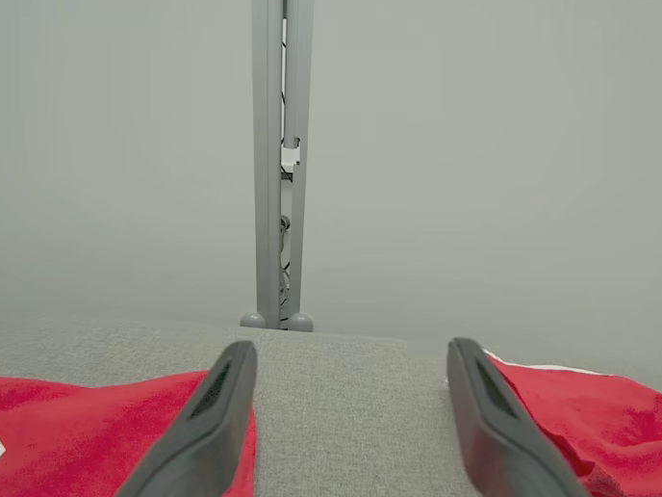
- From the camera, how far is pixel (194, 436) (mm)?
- ~79 millimetres
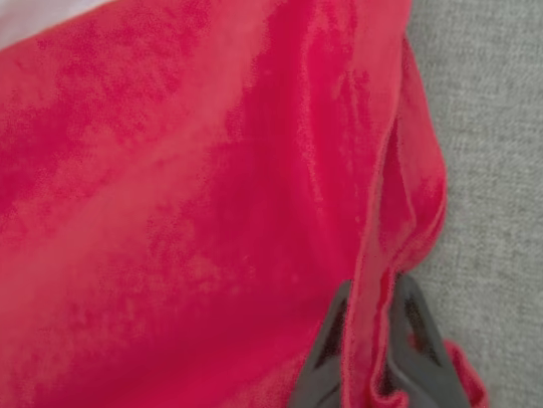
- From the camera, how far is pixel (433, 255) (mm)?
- ~95 millimetres
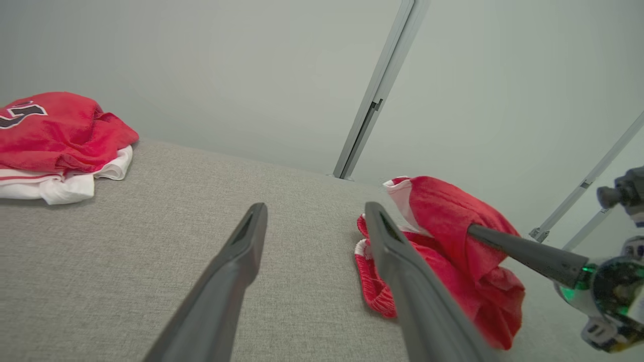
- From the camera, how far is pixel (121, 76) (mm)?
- ~557 millimetres
